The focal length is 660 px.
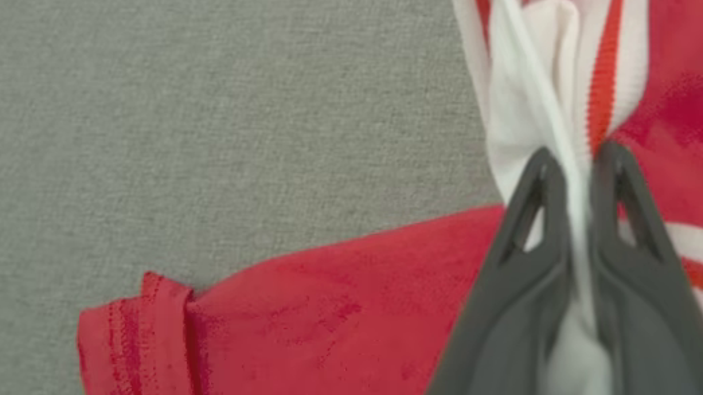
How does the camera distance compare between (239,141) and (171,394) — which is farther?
(239,141)

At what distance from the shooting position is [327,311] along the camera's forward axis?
256 millimetres

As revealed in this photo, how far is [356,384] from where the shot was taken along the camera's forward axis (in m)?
0.247

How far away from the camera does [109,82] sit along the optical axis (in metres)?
0.366

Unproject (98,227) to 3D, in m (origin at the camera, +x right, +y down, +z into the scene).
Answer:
(-0.105, 0.011, 0.333)

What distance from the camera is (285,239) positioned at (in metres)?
0.290

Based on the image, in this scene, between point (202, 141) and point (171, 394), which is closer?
point (171, 394)

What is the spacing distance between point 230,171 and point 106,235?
0.060 m

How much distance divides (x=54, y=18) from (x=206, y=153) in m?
0.149

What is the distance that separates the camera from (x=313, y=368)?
255 millimetres

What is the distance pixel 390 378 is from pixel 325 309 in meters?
0.034

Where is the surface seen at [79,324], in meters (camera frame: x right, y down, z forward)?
(-0.097, 0.046, 0.293)

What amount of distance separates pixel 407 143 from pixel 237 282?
3.23 inches

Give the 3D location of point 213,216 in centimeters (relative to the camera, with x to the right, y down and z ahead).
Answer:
(-5.5, 0.7, 30.9)

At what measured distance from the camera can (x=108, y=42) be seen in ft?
1.246

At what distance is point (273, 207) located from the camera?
298mm

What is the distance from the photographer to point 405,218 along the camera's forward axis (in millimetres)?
270

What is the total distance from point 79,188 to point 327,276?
0.147m

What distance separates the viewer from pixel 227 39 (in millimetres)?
345

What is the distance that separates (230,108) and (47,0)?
0.519ft
